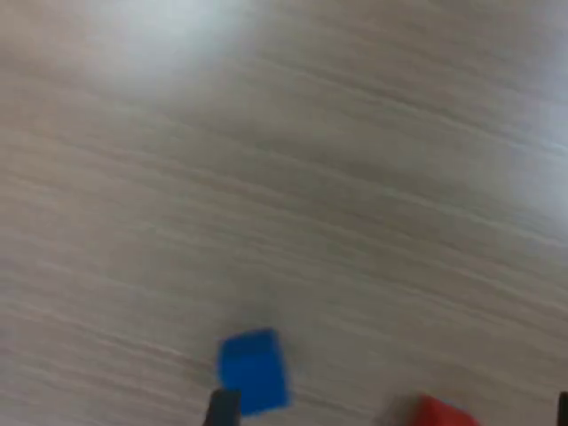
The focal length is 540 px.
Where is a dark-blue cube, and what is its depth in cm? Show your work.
Pixel: (251, 366)
Edges: (220, 380), (284, 365)
Span in the image = √((284 - 220)² + (380 - 365)²) = 66 px
Real span ≈ 2.7 cm
Distance = focal length · real span / span in the image = 540 · 2.7 / 66 = 22.1 cm
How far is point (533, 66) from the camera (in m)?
0.24
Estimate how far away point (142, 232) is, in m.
0.24
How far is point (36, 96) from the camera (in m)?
0.23
